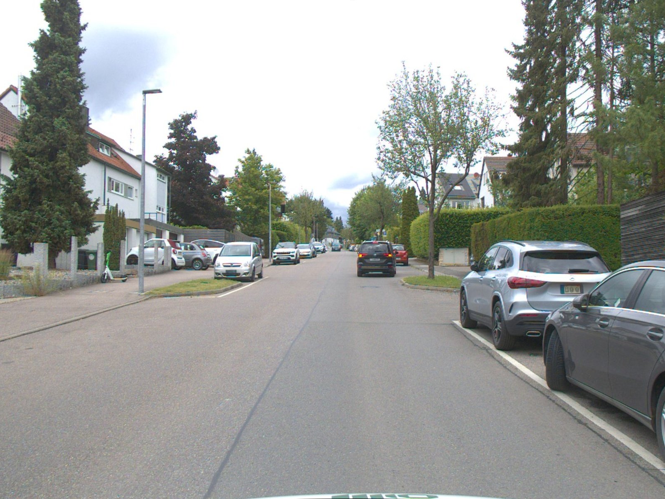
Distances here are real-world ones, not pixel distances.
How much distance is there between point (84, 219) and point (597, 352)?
22877 mm

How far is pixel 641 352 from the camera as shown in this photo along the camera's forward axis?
5.18 m

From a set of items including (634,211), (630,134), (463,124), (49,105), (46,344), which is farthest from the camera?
(49,105)

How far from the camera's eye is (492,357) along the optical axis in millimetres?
9305

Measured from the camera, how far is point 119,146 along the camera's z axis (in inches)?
2413

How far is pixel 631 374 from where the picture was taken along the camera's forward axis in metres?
5.41

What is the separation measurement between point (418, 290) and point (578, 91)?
33.3 feet

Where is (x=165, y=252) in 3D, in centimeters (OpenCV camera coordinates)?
(-862, 14, 3483)

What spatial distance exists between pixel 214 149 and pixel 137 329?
5519cm

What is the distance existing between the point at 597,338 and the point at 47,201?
22.8 meters

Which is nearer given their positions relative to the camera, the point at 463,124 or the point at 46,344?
the point at 46,344

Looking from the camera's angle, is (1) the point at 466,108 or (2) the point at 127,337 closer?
(2) the point at 127,337

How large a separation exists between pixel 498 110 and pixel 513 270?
15732 millimetres

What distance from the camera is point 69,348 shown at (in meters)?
10.5

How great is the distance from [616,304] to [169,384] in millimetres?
4821

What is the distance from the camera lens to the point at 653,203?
13479mm

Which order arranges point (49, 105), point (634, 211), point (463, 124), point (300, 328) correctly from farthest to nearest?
point (49, 105), point (463, 124), point (634, 211), point (300, 328)

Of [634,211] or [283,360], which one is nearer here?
[283,360]

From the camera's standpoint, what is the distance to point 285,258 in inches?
1950

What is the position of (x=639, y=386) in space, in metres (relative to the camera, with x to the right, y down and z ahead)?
(2.44, 1.04, 5.28)

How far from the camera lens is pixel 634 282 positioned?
19.8ft

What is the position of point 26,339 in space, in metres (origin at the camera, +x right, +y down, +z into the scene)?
(-5.30, 1.49, 11.80)

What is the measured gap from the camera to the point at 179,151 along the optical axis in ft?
212
